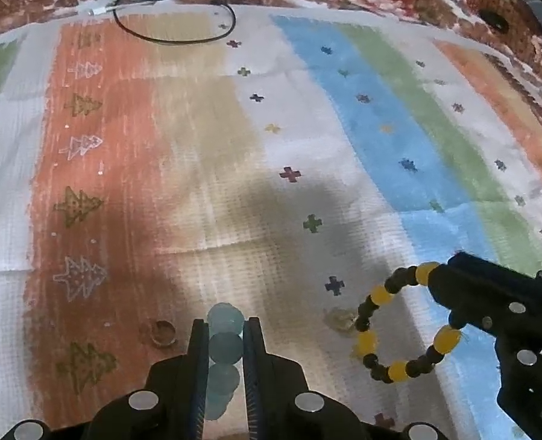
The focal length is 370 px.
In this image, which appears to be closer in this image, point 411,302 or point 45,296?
point 45,296

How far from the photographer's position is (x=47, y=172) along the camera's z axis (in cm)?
28.4

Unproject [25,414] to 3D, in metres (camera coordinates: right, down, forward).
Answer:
(-0.153, 0.124, 0.173)

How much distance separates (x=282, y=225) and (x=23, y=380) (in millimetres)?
230

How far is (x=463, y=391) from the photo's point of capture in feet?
0.815

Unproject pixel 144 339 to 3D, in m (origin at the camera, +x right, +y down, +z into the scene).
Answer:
(-0.083, 0.080, 0.229)

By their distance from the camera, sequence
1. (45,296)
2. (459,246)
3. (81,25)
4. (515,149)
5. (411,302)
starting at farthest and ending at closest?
(515,149) → (81,25) → (459,246) → (411,302) → (45,296)

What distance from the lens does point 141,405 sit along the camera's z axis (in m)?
0.069

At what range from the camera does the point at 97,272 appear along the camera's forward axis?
0.247 metres

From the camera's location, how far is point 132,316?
9.28 inches

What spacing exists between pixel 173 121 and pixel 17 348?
25.3 cm

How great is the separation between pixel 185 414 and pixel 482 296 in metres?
0.118

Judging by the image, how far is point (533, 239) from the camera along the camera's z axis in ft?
1.224

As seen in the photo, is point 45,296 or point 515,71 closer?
point 45,296

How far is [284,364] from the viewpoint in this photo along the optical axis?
0.092 meters

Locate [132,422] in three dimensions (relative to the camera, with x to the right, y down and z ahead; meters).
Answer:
(-0.027, 0.041, 0.063)

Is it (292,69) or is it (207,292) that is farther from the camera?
(292,69)

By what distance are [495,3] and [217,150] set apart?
101.8cm

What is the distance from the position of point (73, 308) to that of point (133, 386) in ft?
0.234

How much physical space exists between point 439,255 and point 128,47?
429 millimetres

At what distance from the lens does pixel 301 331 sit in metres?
0.257

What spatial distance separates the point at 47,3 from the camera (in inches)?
18.31

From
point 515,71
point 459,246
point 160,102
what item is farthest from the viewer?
point 515,71
